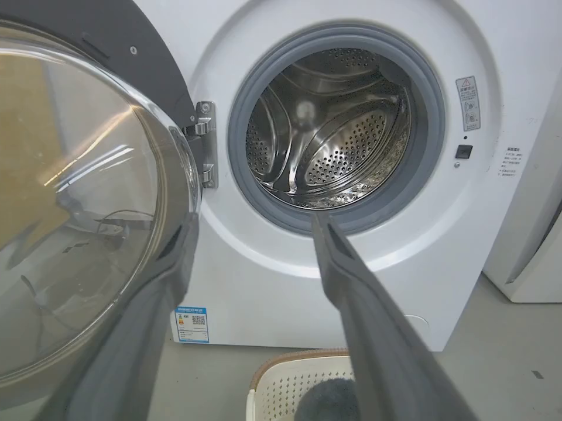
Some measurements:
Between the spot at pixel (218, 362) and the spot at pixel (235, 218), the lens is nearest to the spot at pixel (235, 218).
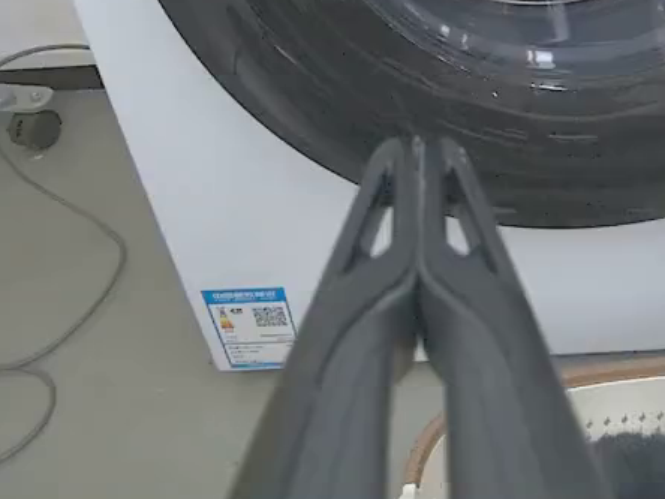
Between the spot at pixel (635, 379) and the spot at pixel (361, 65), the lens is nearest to the spot at pixel (361, 65).
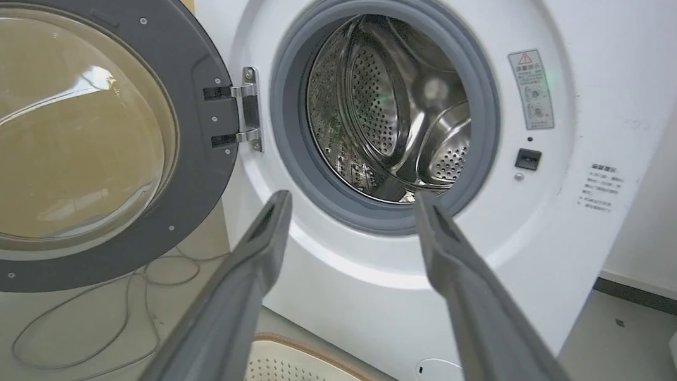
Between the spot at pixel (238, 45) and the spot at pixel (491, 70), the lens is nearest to the spot at pixel (491, 70).
